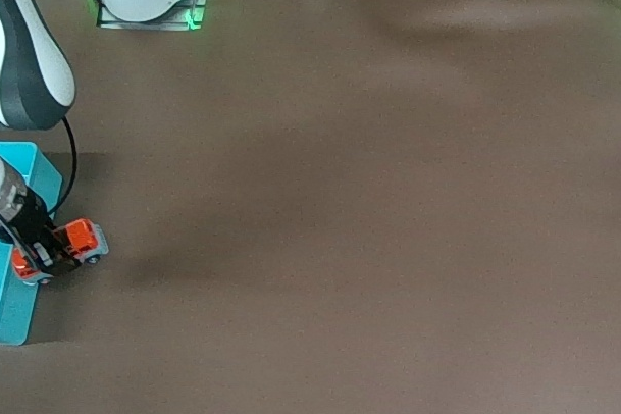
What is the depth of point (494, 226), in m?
1.122
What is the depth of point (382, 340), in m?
1.064
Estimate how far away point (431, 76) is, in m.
1.208
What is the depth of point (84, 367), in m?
1.048
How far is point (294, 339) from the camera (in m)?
1.062
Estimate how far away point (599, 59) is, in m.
1.229
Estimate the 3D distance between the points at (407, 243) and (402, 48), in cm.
37.4
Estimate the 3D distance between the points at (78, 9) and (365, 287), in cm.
77.9
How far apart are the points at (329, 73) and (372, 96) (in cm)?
9.2
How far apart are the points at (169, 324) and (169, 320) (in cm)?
0.7
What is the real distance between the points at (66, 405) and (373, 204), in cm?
57.9
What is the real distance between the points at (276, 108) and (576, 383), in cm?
70.0
